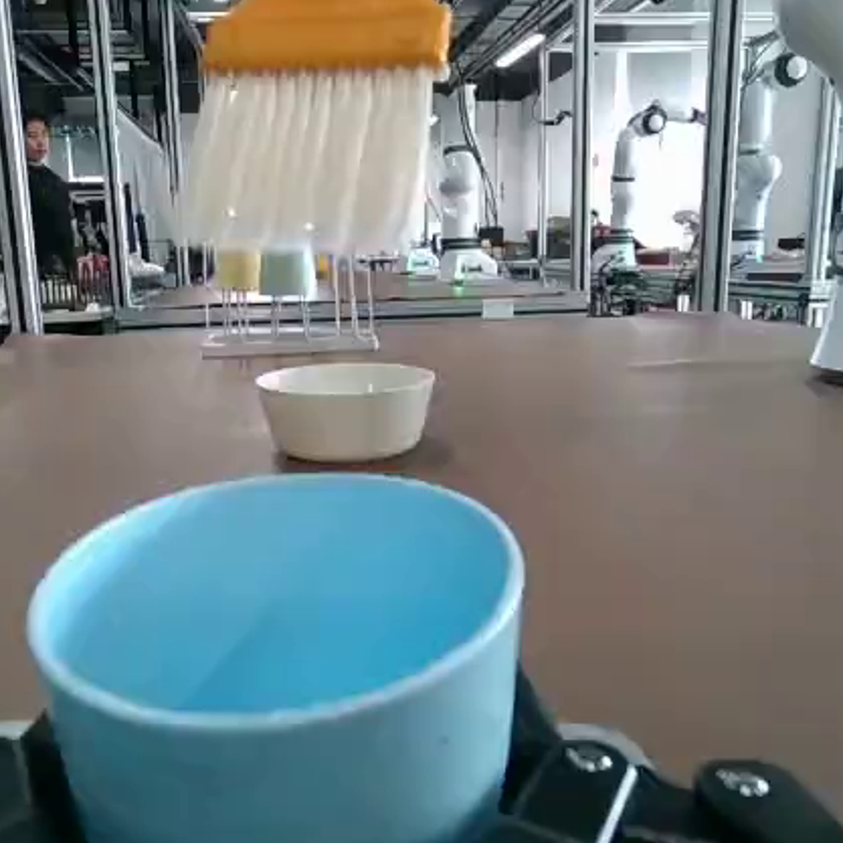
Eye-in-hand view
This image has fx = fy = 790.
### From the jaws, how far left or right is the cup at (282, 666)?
0.2 inches left

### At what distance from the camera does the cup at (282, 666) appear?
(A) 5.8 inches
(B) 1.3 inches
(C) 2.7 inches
(A)

